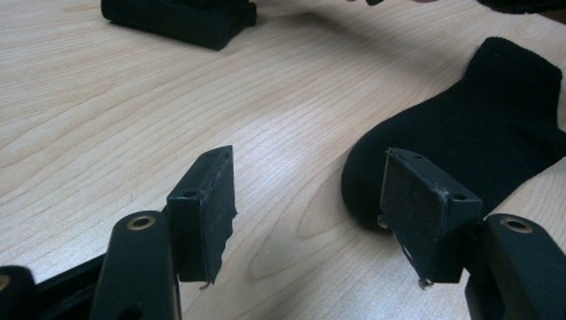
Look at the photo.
pixel (517, 279) observed depth - 5.1 centimetres
pixel (409, 160) to pixel (389, 116) straight line - 11.2 centimetres
camera-to-pixel (486, 294) distance - 6.2 centimetres
distance from camera to pixel (74, 83) - 16.3 centimetres
lens-to-pixel (389, 116) distance - 19.3 centimetres
pixel (306, 116) depth from viewpoint - 18.0 centimetres
measured depth of pixel (208, 28) - 19.1 centimetres
